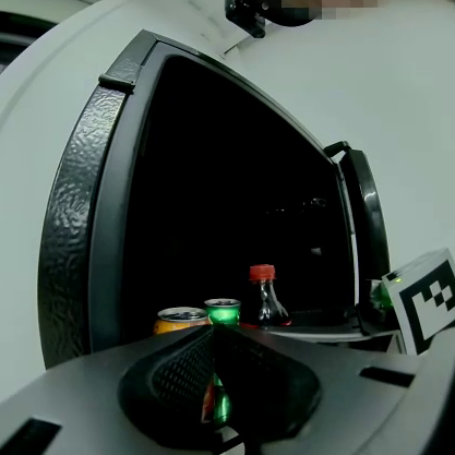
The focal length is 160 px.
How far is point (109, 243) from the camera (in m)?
0.061
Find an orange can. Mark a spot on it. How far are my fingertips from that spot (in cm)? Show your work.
Where the fingertips would meet: at (219, 315), depth ≈ 11.0 cm
Orange can: at (181, 315), depth ≈ 16.0 cm
Ahead = object depth − fingertip depth = 16.0 − 11.0 = 5.0 cm
Right of the fingertips ≈ -3.6 cm
Down from the fingertips ≈ 2.5 cm
Straight-line distance = √(ahead² + right² + down²) = √(5.0² + (-3.6)² + 2.5²) = 6.6 cm
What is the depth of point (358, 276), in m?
0.231
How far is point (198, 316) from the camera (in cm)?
15.6
